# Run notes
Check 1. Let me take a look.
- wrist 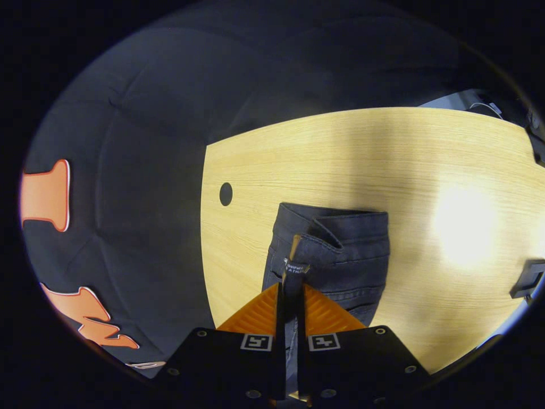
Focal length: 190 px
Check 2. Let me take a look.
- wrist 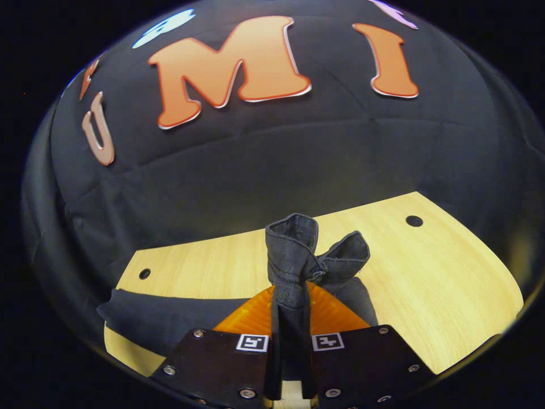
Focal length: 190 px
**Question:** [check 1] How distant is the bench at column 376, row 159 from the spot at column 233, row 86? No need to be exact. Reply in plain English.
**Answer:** The bench at column 376, row 159 lies at a distance from the spot at column 233, row 86 of about 19 inches.

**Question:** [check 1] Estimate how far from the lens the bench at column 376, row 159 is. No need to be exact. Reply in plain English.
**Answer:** Along the camera's viewing axis, the bench at column 376, row 159 is 7 inches out.

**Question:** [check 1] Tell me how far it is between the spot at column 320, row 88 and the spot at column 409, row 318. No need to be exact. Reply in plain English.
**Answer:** A straight line from the spot at column 320, row 88 to the spot at column 409, row 318 would be 30 inches long.

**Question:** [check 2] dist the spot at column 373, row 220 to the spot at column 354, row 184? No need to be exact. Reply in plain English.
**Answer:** In the real scene, the spot at column 373, row 220 and the spot at column 354, row 184 are separated by 5 inches, point to point.

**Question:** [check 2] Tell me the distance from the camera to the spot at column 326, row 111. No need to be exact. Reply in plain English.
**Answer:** Looking through the camera, the spot at column 326, row 111 is about 14 inches away.

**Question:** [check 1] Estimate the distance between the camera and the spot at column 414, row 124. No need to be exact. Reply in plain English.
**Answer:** The spot at column 414, row 124 sits 6 inches from the camera.

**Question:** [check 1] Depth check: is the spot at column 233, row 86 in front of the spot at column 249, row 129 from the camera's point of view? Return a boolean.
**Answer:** true

